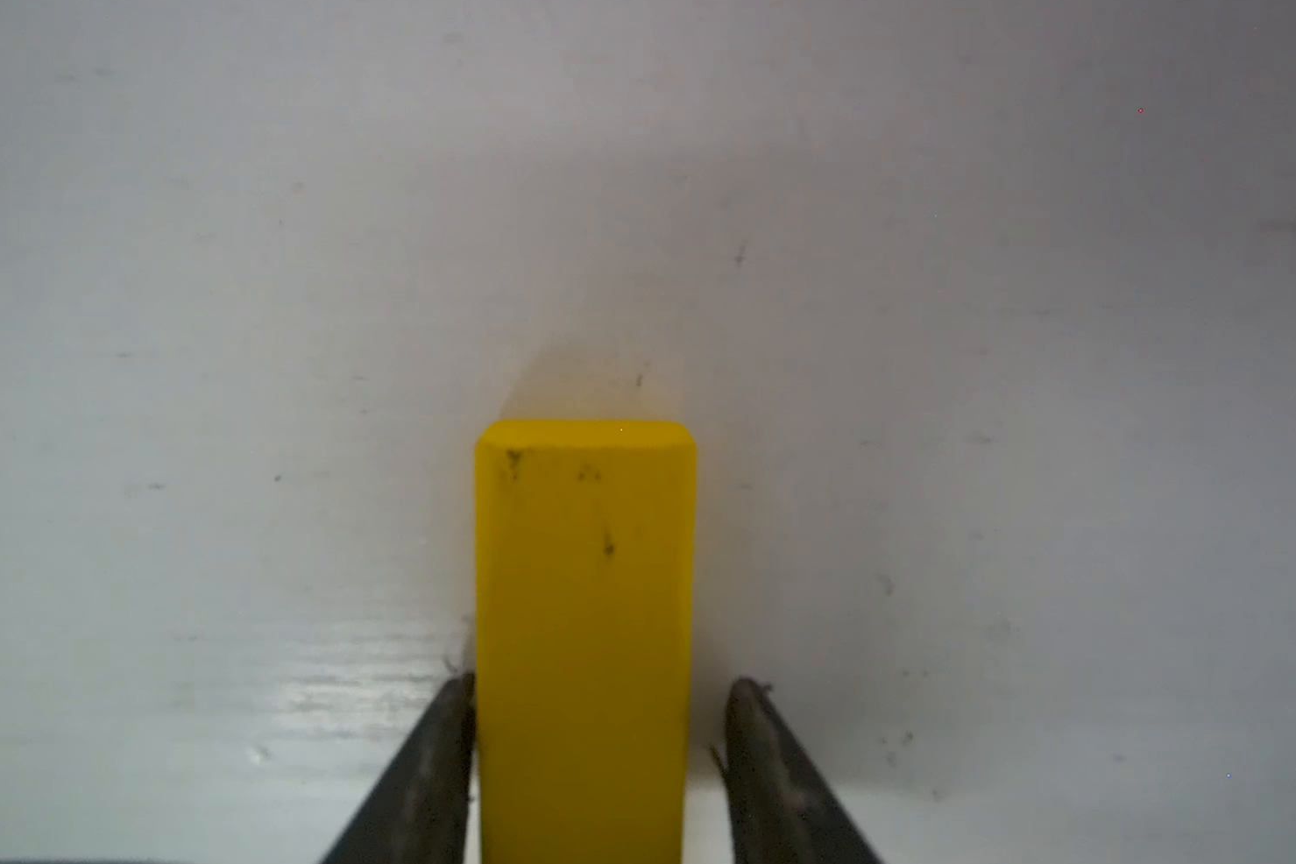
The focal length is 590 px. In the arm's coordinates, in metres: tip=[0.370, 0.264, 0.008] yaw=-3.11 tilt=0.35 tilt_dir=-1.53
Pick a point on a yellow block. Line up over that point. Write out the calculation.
Yellow block: at (584, 580)
Spot straight below the gripper: (617, 718)
Offset right in the picture ≈ -0.005 m
Offset up in the picture ≈ 0.028 m
Picture right, in the arm's axes = (cos(yaw), sin(yaw)) = (cos(-3.11), sin(-3.11)) = (-1.000, -0.032)
Picture up, in the arm's axes = (-sin(yaw), cos(yaw)) = (0.032, -1.000)
Move = offset right * picture right + offset up * picture up = -0.005 * (-1.000, -0.032) + 0.028 * (0.032, -1.000) = (0.006, -0.028) m
Target = tip + move = (0.370, 0.264) + (0.006, -0.028) = (0.376, 0.236) m
Distance to move = sqrt(0.006^2 + (-0.028)^2) = 0.029 m
Lined up already (within 0.02 m)? 0.029 >= 0.02, so no
